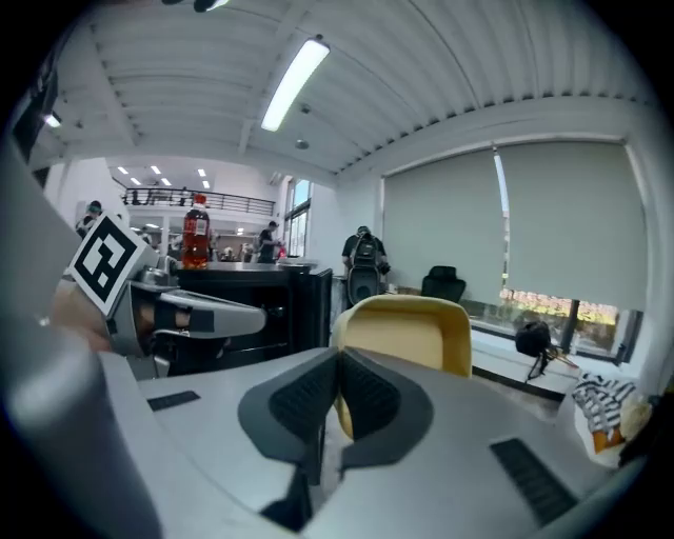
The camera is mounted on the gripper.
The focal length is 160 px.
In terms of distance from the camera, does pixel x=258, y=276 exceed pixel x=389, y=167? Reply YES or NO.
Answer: NO
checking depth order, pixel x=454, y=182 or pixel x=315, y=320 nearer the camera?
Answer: Pixel x=315, y=320 sits closer.
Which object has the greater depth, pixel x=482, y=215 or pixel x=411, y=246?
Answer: Pixel x=411, y=246 lies farther out.
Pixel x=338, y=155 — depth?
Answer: About 2.39 m from the camera.
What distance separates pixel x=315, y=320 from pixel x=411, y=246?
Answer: I get 2.10 m.
